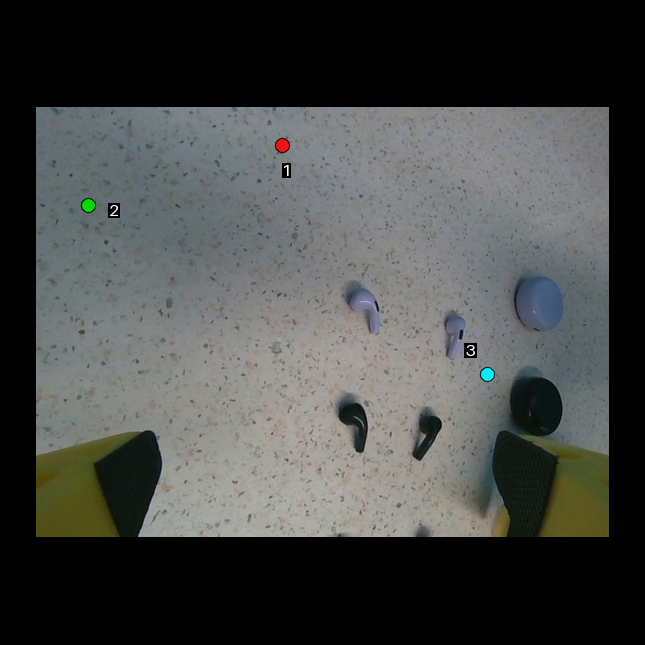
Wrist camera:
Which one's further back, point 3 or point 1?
point 3
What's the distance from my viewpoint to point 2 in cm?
~17.2 cm
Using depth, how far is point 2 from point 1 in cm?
~11.8 cm
